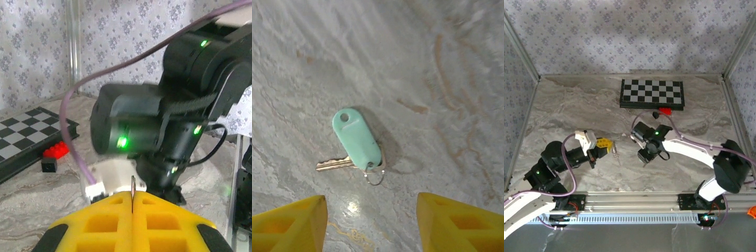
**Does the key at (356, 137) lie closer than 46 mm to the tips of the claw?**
No.

